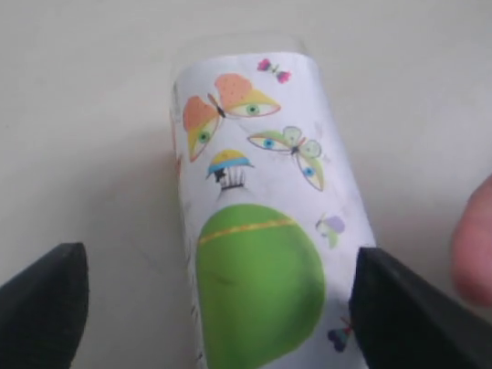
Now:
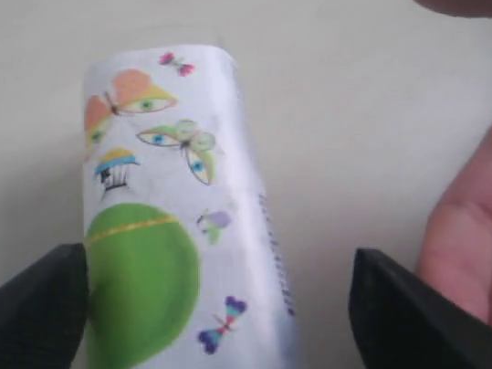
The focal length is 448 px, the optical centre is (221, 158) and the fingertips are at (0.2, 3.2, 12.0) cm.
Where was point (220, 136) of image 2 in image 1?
[324, 144]
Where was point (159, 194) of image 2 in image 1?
[276, 196]
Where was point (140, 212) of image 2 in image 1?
[260, 213]
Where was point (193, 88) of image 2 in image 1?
[292, 95]
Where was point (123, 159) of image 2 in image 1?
[237, 161]
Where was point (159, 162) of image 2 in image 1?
[272, 165]
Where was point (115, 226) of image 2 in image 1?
[237, 224]
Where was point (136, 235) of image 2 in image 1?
[258, 234]
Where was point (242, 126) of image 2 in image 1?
[338, 134]
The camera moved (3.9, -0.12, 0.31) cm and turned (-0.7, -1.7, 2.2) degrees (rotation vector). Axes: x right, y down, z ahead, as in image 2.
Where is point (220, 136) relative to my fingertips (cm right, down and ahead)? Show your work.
In image 1: (324, 144)
Lens distortion: small
With the camera's turn undone = (324, 144) rotated by (0.7, 1.7, -2.2) degrees = (337, 134)
Shift in x = 337 - 220 = 117 px
Pixels from centre = 337 - 221 = 116 px
Depth = (focal length * move right - pixels from centre * move ahead) / shift = (448 * 3.9 - 116 * 0.31) / 117 = (1747.2 - 35.96) / 117 = 1711.24 / 117 = 14.6 cm
Right of the camera = (x - centre x) * depth / focal length = (220 - 221) * 14.6 / 448 = 0.0 cm
Down from the camera = (y - centre y) * depth / focal length = (136 - 158) * 14.6 / 448 = -0.7 cm
From the fingertips = (right, down, depth) - fingertips = (0.0, -0.7, 14.6) - (0.2, 3.2, 12.0) = (-0.2, -3.9, 2.6) cm
Between the fingers? no
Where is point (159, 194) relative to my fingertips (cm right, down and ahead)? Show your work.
In image 1: (276, 196)
Lens distortion: small
With the camera's turn undone = (276, 196) rotated by (0.7, 1.7, -2.2) degrees = (291, 188)
Shift in x = 291 - 159 = 132 px
Pixels from centre = 291 - 221 = 70 px
Depth = (focal length * move right - pixels from centre * move ahead) / shift = (448 * 3.9 - 70 * 0.31) / 132 = (1747.2 - 21.7) / 132 = 1725.5 / 132 = 13.1 cm
Right of the camera = (x - centre x) * depth / focal length = (159 - 221) * 13.1 / 448 = -1.8 cm
Down from the camera = (y - centre y) * depth / focal length = (194 - 158) * 13.1 / 448 = 1.1 cm
From the fingertips = (right, down, depth) - fingertips = (-1.8, 1.1, 13.1) - (0.2, 3.2, 12.0) = (-2.0, -2.1, 1.1) cm
Between the fingers? no
